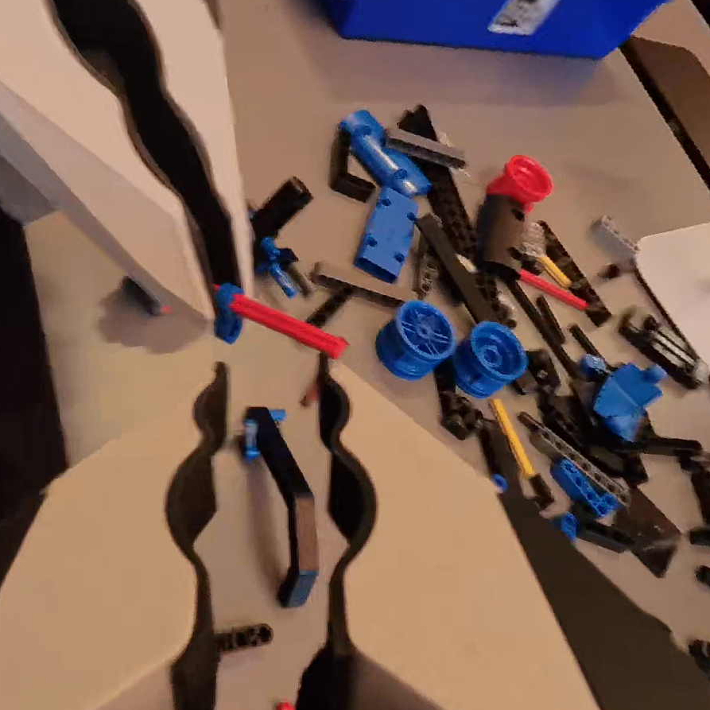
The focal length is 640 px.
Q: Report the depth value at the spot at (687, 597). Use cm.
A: Roughly 31.1 centimeters.
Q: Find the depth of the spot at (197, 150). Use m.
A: The spot at (197, 150) sits about 0.149 meters away.
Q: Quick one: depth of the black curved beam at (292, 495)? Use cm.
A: It's 21.5 centimeters away.
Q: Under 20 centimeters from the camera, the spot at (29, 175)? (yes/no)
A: Yes.
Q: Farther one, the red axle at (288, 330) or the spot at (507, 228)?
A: Looks like the spot at (507, 228).
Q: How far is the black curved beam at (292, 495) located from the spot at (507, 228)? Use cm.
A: Estimated: 22.0 centimeters.
